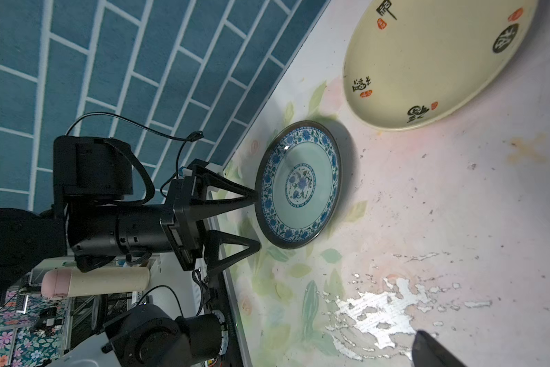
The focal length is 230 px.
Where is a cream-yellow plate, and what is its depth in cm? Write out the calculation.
Pixel: (433, 59)
Opposite edges: (343, 62), (508, 62)
Apparent span = 508 − 343 = 165 px
True span ≈ 14.3 cm
Distance from the camera = focal length × true span / apparent span = 230 × 14.3 / 165 = 19.9 cm
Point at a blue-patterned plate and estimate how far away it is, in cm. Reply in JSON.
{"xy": [300, 185], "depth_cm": 29.9}
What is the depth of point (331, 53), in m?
0.294
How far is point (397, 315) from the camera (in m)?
0.204
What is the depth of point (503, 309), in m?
0.159
